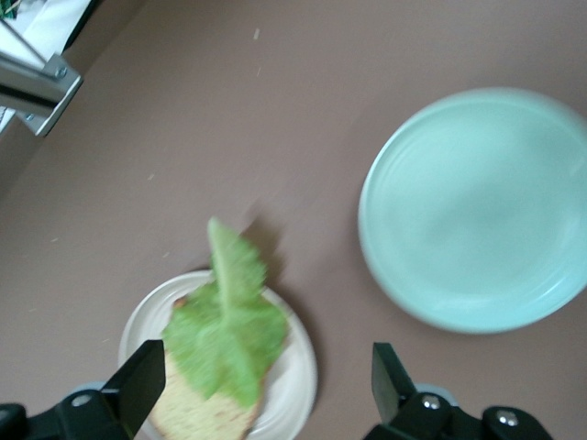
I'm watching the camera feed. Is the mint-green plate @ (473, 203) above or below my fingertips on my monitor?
The mint-green plate @ (473, 203) appears above the fingertips in the image.

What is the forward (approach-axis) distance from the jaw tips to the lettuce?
0.152 metres from the fingertips.

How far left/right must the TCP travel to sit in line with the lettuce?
My estimate is 0.052 metres left.

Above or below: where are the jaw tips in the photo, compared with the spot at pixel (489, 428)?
The jaw tips appear above the spot at pixel (489, 428) in the photo.

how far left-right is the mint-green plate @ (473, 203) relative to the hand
About 0.170 metres right, I think.

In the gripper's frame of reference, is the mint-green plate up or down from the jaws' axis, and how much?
Looks like 0.058 metres up.

